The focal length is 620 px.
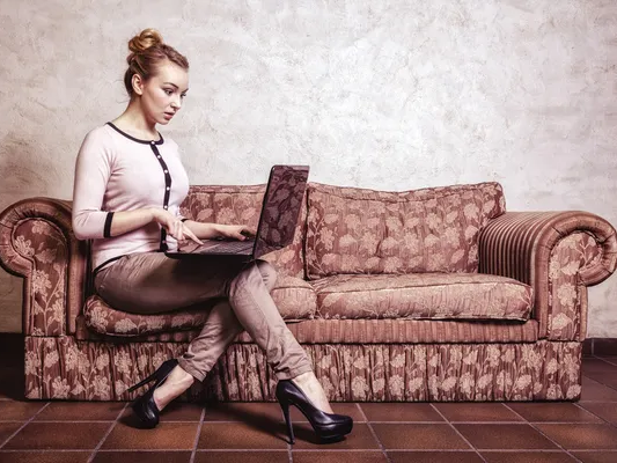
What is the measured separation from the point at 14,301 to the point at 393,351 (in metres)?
1.94

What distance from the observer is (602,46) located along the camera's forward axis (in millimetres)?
3160

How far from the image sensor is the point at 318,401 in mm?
1815

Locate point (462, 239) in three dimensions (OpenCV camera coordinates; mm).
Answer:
(689, 34, 2779)

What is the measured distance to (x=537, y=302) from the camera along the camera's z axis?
2.26 m

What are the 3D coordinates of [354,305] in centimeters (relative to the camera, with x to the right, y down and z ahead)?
(17, 26, 222)

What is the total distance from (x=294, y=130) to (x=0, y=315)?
5.64 ft

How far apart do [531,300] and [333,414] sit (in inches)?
35.3

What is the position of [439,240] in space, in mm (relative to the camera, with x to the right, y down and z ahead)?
(584, 39, 2769)

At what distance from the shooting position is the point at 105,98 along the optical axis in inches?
120

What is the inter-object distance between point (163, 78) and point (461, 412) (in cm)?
152

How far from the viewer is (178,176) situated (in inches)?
84.9

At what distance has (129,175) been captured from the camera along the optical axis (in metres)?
2.03

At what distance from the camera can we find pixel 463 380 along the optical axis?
2246mm

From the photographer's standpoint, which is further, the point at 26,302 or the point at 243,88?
the point at 243,88

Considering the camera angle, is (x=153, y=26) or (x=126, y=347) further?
(x=153, y=26)

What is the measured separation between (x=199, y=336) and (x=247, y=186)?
41.0 inches

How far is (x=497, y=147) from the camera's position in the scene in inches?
125

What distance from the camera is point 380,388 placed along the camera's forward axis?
2.24 metres

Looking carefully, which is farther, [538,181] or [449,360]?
[538,181]

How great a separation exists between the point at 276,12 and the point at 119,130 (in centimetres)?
134
